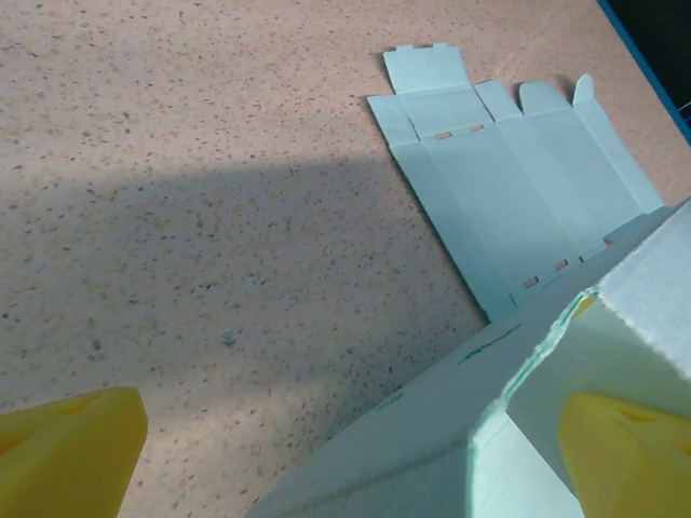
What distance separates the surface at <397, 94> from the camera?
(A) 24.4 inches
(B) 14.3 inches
(B) 14.3 inches
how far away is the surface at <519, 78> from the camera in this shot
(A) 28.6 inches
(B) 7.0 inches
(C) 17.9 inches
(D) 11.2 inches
(C) 17.9 inches
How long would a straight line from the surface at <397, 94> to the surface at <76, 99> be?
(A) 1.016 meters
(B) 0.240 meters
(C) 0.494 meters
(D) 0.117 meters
(B) 0.240 meters
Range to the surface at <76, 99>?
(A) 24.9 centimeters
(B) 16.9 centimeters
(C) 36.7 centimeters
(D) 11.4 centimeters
(A) 24.9 centimeters
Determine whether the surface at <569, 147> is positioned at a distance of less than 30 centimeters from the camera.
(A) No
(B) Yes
(A) No
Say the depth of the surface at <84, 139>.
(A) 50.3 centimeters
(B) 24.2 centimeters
(B) 24.2 centimeters
